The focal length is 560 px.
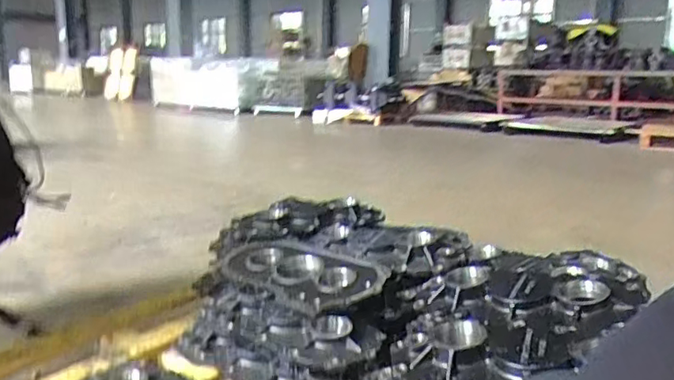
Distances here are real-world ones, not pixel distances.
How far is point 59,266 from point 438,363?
154.6 centimetres

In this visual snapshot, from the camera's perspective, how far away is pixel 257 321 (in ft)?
3.63

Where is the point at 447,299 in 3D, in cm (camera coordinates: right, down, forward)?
(21.2, 21.1, 108.4)

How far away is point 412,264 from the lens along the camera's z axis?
1.24 meters

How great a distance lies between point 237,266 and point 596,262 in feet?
2.57

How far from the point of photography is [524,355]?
2.658ft

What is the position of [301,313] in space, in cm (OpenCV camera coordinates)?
(-7.0, 24.0, 109.4)

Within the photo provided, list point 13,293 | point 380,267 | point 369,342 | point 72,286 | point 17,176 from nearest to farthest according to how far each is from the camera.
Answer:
point 369,342
point 380,267
point 17,176
point 13,293
point 72,286

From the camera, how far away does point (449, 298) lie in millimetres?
1083

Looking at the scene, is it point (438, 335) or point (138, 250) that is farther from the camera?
point (138, 250)

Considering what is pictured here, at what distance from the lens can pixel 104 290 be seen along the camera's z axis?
6.016ft

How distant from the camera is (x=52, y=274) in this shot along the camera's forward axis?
6.068ft

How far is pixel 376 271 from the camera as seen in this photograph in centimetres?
119.5

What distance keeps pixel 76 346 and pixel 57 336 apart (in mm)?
44

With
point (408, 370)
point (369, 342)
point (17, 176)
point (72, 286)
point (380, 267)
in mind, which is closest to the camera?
point (408, 370)

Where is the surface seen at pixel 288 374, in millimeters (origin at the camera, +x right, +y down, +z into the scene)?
(-89, 336, 1025)

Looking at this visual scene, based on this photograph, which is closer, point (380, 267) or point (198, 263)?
point (380, 267)

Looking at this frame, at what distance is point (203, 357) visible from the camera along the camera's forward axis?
1.15 m

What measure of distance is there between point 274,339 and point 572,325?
51.9 cm

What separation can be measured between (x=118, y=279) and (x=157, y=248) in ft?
0.99

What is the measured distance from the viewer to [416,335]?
3.047ft

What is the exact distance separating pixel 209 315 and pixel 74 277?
895mm
